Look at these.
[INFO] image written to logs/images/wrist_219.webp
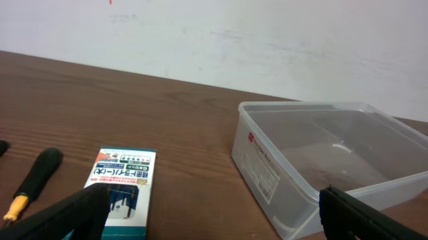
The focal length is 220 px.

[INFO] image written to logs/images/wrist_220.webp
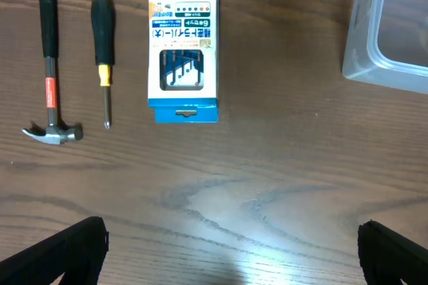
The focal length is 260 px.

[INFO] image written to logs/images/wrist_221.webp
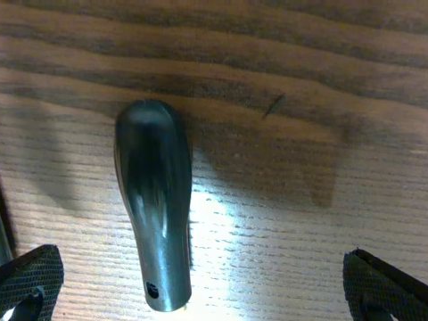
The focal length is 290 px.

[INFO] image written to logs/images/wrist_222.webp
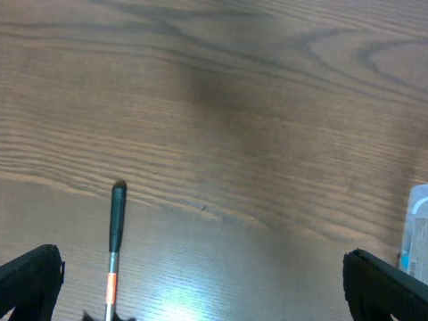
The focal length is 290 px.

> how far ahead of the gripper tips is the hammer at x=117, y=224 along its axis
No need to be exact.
22 centimeters.
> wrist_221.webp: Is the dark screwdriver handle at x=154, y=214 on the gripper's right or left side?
Left.
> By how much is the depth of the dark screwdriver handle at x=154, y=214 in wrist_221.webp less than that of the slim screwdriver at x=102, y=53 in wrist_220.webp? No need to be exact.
21 centimeters.
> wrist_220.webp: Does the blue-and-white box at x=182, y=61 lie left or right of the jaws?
Left.
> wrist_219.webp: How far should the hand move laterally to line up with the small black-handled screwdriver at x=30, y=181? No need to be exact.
Left: 21 centimeters.
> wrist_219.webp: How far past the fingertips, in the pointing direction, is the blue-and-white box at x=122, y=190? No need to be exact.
12 centimeters.
